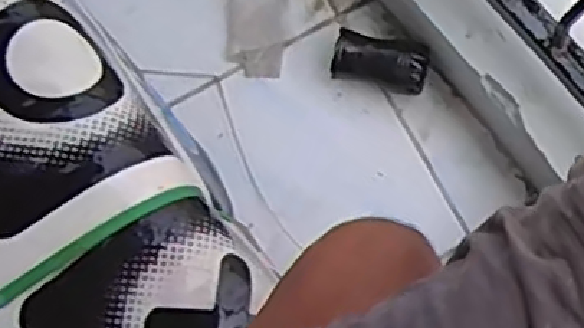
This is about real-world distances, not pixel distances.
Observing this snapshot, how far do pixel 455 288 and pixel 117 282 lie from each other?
0.312 m

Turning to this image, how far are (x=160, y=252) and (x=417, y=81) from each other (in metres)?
0.418

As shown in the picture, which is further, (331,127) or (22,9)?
(331,127)

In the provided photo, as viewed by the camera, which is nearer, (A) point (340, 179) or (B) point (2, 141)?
(B) point (2, 141)

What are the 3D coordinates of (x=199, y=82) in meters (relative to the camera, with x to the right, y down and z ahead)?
(-0.101, -0.093, 0.973)

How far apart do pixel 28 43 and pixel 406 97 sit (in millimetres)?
420

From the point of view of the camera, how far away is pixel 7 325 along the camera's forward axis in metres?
0.601

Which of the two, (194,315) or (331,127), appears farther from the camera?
(331,127)

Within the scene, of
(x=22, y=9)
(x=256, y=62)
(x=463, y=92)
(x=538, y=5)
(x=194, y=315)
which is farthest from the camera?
(x=256, y=62)

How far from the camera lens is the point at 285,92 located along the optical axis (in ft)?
3.151

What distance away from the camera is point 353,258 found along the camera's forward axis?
16.61 inches

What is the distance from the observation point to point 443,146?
3.045 ft

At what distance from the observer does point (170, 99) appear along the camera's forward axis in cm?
96.2

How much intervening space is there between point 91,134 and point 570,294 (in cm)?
40.3

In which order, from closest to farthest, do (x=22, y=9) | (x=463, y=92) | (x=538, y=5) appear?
1. (x=22, y=9)
2. (x=538, y=5)
3. (x=463, y=92)

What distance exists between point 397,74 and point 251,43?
18.0cm

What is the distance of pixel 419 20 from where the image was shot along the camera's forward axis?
0.902m

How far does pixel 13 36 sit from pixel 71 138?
89 millimetres

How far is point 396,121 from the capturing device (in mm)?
932

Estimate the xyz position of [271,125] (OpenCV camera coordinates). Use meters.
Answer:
(-0.021, -0.044, 0.964)

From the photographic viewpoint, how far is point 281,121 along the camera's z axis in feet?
3.161

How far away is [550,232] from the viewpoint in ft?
1.041

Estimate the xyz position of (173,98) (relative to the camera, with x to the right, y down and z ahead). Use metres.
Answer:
(-0.128, -0.074, 0.964)
